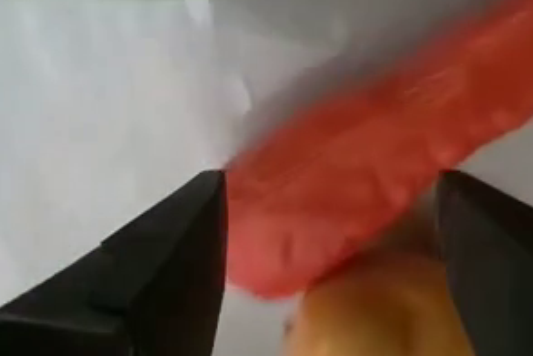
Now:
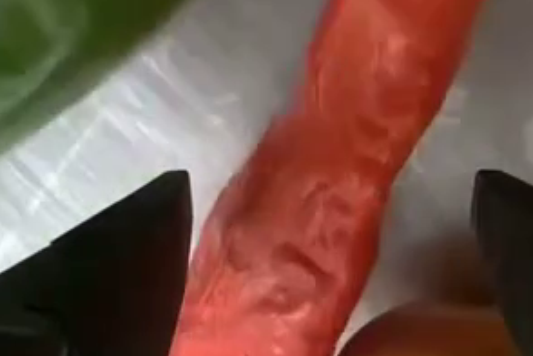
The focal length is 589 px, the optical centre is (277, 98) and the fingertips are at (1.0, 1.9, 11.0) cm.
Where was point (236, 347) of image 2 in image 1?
[286, 227]
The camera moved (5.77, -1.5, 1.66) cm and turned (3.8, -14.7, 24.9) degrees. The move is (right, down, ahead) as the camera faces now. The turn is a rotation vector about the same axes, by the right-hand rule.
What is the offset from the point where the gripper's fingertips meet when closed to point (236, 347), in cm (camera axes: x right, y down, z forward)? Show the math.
Match in image 1: (286, 227)
Lens distortion: small
Without the rotation = (286, 227) rotated by (-3.8, 14.7, -24.9) degrees = (505, 224)
Parallax in x = 505 - 236 = 269 px
Pixels from centre = 505 - 277 = 228 px
Depth = (focal length * move right - pixels from centre * move ahead) / parallax = (589 * 5.77 - 228 * 1.66) / 269 = (3398.53 - 378.48) / 269 = 3020.05 / 269 = 11.2 cm
Right of the camera = (x - centre x) * depth / focal length = (236 - 277) * 11.2 / 589 = -0.8 cm
Down from the camera = (y - centre y) * depth / focal length = (347 - 98) * 11.2 / 589 = 4.7 cm
Offset = (right, down, depth) - fingertips = (-0.8, 4.7, 11.2) - (1.0, 1.9, 11.0) = (-1.8, 2.8, 0.2) cm
If I closed now, would that point be between the fingertips? no
